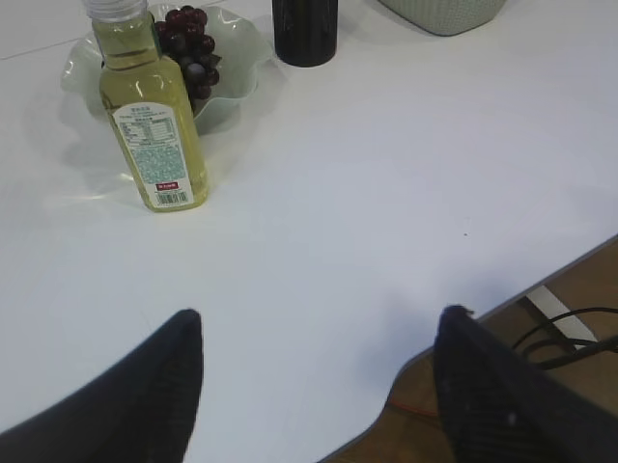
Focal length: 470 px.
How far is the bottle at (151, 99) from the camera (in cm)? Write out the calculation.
Real size ~ 6.0 cm
Opposite edges: (107, 112), (185, 91)
Size in pixels = sqrt((185 - 107)**2 + (112 - 91)**2) = 81 px
Distance = focal length * real size / size in pixels = 470 * 6.0 / 81 = 34.8 cm
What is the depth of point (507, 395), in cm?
8.1
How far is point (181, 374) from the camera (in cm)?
10.2
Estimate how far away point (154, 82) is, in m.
0.352
